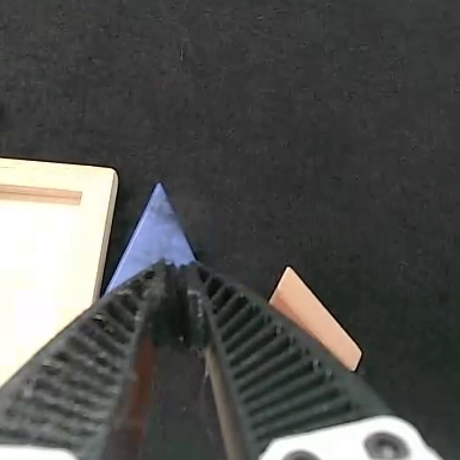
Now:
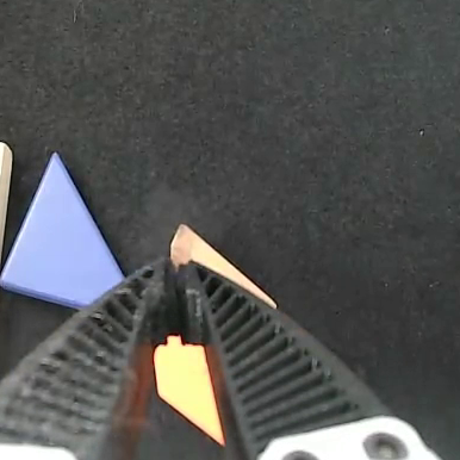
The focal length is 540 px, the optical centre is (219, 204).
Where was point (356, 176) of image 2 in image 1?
[447, 232]
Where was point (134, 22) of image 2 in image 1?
[236, 63]
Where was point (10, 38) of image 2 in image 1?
[120, 71]
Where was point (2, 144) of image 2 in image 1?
[112, 171]
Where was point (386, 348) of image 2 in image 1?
out of view
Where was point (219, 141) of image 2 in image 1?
[313, 185]
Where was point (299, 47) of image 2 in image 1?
[394, 99]
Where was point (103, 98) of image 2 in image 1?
[204, 134]
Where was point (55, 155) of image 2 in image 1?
[159, 185]
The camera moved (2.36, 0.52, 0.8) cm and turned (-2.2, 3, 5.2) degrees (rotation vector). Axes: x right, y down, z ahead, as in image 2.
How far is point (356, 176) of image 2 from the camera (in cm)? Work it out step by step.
Match in image 1: (447, 232)
Lens distortion: small
Corrected for the turn = (447, 232) rotated by (2.2, -3, -5.2) degrees = (415, 192)
Disparity in x = 415 - 356 = 59 px
Pixels from centre = 415 - 219 = 196 px
Depth = (focal length · move right - pixels from centre · move ahead) / disparity = (540 · 2.36 - 196 · 0.8) / 59 = (1274.4 - 156.8) / 59 = 1117.6 / 59 = 18.9 cm
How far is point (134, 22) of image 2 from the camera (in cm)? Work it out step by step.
Match in image 1: (236, 63)
Lens distortion: small
Corrected for the turn = (236, 63) rotated by (2.2, -3, -5.2) degrees = (194, 41)
Disparity in x = 194 - 134 = 60 px
Pixels from centre = 194 - 219 = -25 px
Depth = (focal length · move right - pixels from centre · move ahead) / disparity = (540 · 2.36 - (-25) · 0.8) / 60 = (1274.4 - (-20)) / 60 = 1294.4 / 60 = 21.6 cm
